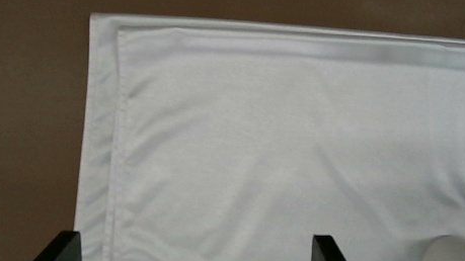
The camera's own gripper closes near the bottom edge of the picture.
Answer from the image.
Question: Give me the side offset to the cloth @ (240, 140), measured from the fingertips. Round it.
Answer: 4 cm to the right

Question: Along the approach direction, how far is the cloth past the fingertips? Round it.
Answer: around 38 cm

